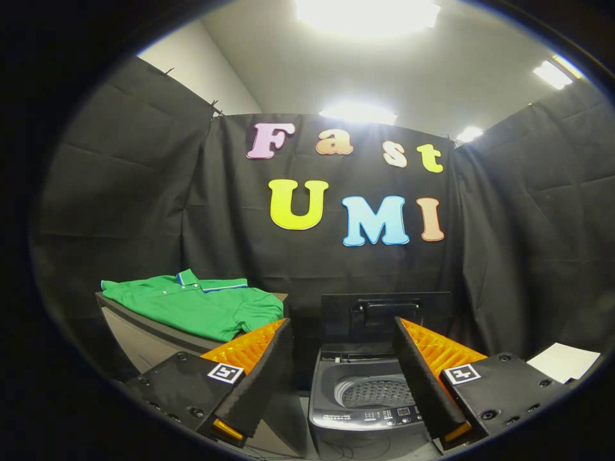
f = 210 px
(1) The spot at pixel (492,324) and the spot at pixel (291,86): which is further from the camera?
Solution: The spot at pixel (291,86)
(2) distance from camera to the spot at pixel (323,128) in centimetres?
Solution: 115.6 centimeters
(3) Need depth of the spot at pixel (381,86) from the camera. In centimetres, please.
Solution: 144.2 centimeters
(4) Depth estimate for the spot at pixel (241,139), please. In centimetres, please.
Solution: 105.6 centimeters
